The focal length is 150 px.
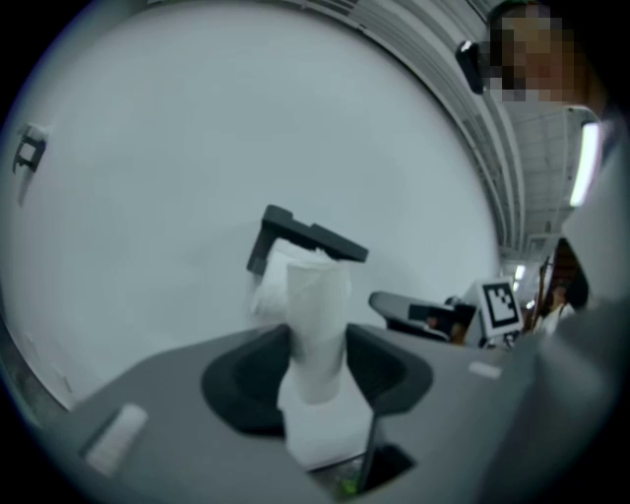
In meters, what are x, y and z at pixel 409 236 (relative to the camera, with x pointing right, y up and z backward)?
(0.277, 0.042, -0.398)

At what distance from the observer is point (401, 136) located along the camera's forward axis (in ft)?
1.334

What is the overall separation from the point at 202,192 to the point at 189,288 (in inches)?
6.88

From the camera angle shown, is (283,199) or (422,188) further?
(422,188)

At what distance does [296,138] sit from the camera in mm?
278

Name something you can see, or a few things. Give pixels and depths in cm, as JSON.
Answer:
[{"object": "holder", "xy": [306, 236], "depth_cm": 19.7}]

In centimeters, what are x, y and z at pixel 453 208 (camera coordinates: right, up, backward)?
(62.0, 19.5, -52.1)

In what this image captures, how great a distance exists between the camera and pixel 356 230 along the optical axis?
0.330m

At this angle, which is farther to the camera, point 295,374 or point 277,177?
point 277,177

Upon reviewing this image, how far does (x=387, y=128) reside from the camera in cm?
38.3

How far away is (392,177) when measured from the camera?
0.376 meters

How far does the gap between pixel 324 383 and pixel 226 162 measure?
1.135 feet

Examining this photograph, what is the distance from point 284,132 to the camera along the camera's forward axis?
268 mm

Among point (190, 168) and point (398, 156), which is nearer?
point (190, 168)

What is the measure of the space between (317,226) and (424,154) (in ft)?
2.028

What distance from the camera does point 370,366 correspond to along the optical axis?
0.065m

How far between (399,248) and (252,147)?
42.9cm

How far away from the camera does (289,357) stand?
0.089m
